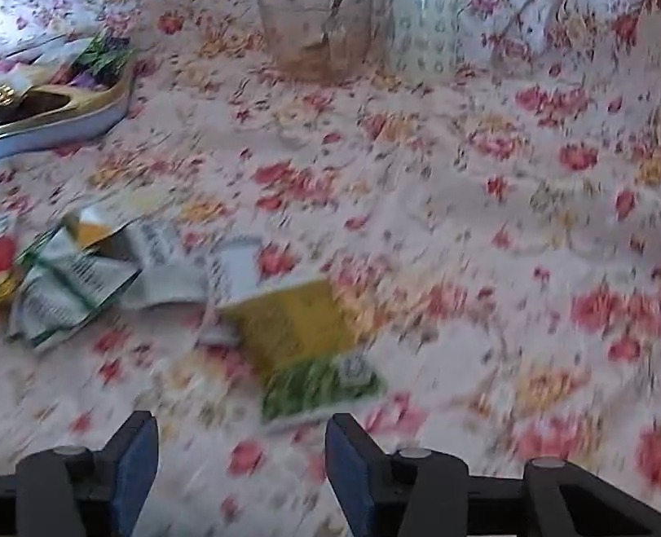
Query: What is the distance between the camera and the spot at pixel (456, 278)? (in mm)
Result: Maybe 306 mm.
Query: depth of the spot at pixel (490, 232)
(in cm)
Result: The depth is 33.0 cm.
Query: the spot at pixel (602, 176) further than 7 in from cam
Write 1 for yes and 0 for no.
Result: 1
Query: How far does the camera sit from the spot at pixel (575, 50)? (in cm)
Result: Around 45.6 cm.
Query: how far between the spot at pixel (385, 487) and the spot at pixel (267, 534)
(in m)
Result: About 0.134 m.
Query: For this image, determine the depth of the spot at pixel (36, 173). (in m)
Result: About 0.419 m from the camera.
